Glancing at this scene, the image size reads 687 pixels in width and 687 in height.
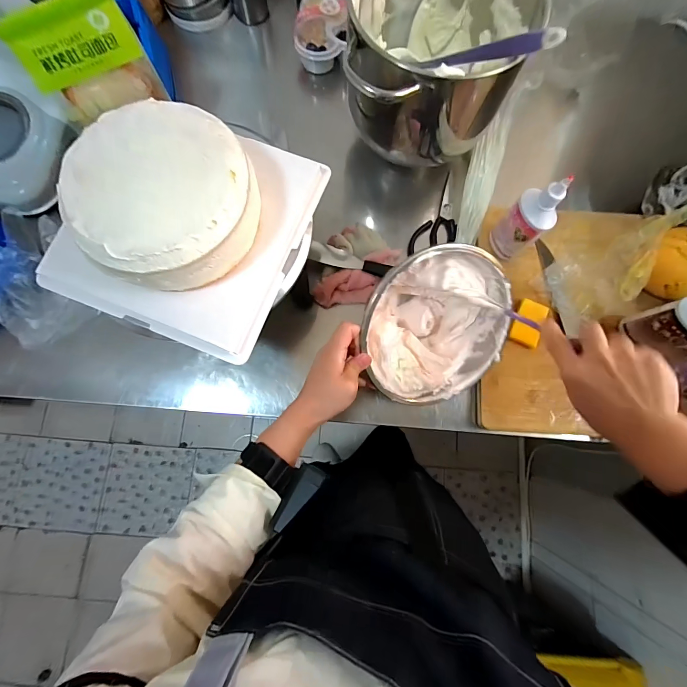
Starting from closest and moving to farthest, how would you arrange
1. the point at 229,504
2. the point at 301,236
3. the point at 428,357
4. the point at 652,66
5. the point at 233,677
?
the point at 233,677, the point at 229,504, the point at 301,236, the point at 428,357, the point at 652,66

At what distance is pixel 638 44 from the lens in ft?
2.287

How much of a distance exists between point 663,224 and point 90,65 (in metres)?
0.796

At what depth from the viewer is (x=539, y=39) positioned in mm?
350

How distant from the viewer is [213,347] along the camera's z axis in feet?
1.281

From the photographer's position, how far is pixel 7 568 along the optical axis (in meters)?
1.173

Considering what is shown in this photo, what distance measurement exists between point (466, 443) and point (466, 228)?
36.47 inches

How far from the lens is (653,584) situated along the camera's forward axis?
0.739 meters

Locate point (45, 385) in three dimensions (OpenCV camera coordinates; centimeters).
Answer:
(-43.2, 6.1, 49.8)

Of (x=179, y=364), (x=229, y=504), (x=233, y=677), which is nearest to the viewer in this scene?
(x=233, y=677)

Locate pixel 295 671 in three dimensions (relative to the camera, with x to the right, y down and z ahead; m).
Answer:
(-0.026, 0.179, 0.187)

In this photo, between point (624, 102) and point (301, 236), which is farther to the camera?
point (624, 102)

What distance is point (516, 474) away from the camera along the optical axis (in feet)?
4.041

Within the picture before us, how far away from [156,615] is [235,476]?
0.376 feet

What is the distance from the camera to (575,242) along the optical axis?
54.5 cm

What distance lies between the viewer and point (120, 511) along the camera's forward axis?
1.179 meters

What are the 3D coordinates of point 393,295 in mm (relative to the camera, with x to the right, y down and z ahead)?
(69, -67, 478)

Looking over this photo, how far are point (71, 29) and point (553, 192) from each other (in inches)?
24.44

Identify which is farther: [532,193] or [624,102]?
[624,102]

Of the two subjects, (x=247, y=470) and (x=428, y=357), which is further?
(x=428, y=357)

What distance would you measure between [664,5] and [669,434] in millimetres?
849

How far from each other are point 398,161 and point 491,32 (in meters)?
0.201

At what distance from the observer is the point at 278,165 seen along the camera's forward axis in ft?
1.335
